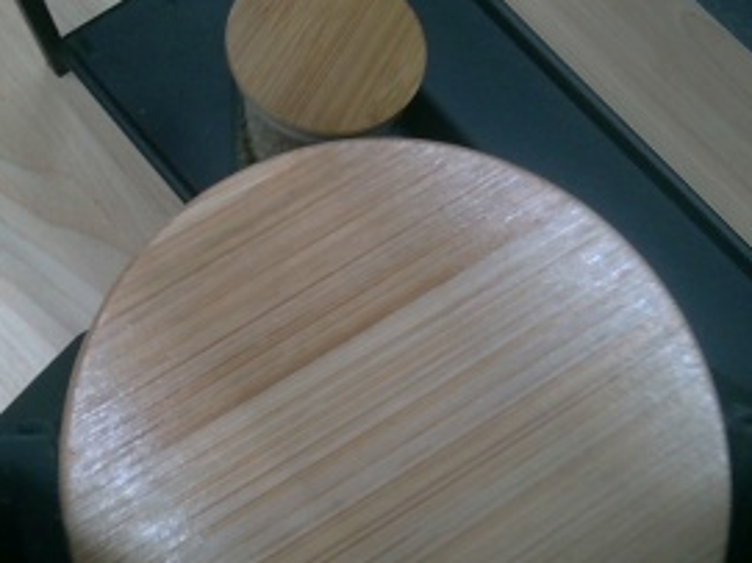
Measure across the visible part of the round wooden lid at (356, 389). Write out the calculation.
Actual span ≈ 7.3 cm
Edge pixels: (73, 389), (711, 389)
Span in the image = 711 - 73 = 638 px
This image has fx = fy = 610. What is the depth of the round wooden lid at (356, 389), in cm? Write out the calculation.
Depth = focal length · actual span / span in the image = 610 · 7.3 / 638 = 7.0 cm
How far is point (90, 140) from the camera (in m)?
0.264
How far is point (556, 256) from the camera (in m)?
0.071
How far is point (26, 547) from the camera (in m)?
0.072
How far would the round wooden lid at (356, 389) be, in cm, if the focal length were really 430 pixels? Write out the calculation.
Depth = focal length · actual span / span in the image = 430 · 7.3 / 638 = 4.9 cm
